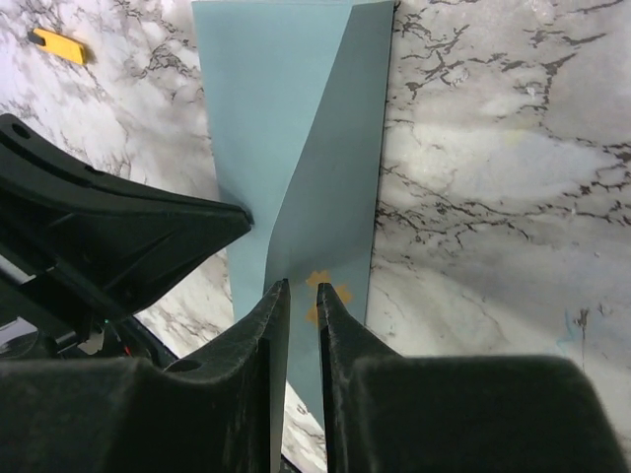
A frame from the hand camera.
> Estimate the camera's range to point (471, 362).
1.3 inches
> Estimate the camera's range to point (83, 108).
13.0 inches
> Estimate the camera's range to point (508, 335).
5.7 inches
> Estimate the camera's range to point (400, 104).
5.4 inches
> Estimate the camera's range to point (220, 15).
6.9 inches
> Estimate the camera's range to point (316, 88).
6.0 inches
